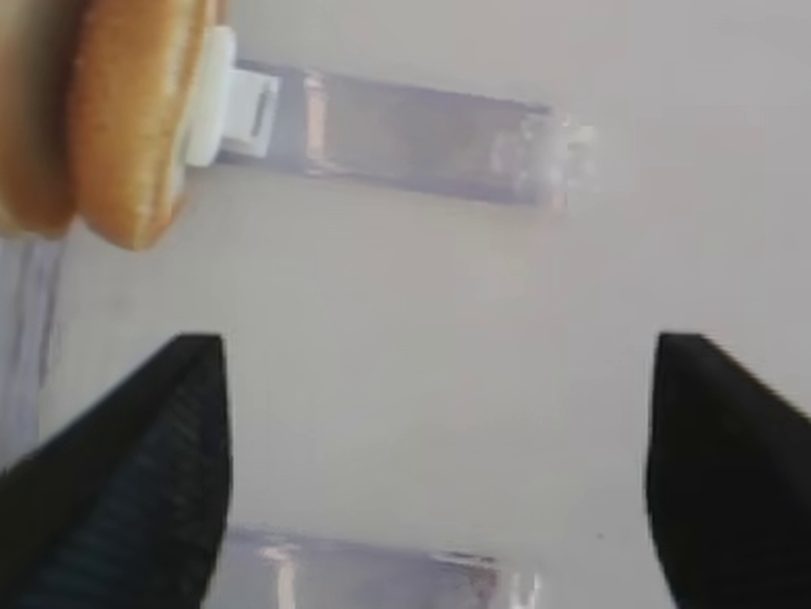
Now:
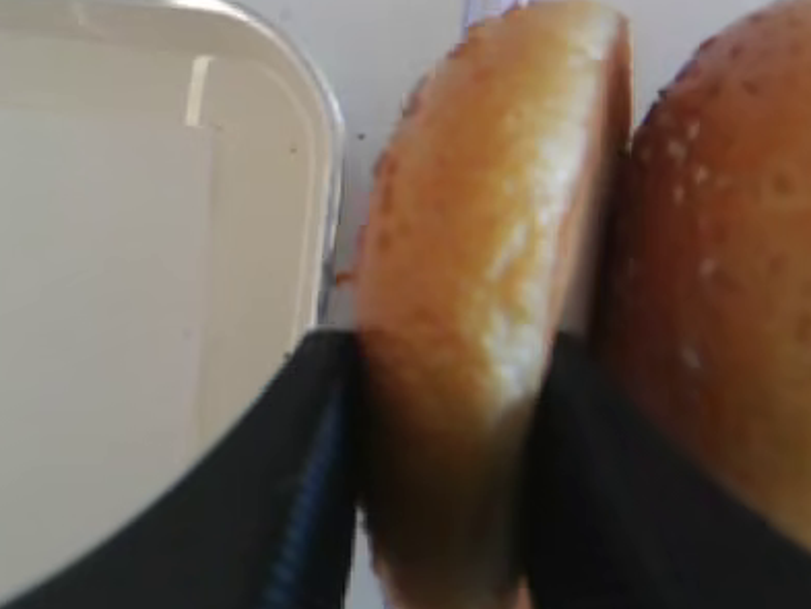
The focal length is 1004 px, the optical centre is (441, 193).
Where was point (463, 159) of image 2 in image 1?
out of view
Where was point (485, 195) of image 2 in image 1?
out of view
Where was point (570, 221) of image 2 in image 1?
out of view
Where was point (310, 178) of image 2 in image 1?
out of view
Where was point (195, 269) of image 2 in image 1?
out of view
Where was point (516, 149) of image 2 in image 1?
out of view
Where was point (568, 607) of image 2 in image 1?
on the gripper
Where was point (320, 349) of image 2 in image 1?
on the gripper
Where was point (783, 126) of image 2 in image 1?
out of view
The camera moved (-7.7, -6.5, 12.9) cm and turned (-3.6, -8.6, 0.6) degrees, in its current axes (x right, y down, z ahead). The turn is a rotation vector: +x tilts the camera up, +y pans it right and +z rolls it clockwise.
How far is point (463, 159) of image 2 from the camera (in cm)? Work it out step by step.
In image 1: out of view, so can't triangulate
Depth ≈ 11.1 cm
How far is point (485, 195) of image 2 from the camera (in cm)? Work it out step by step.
In image 1: out of view, so can't triangulate
Depth ≈ 10.7 cm
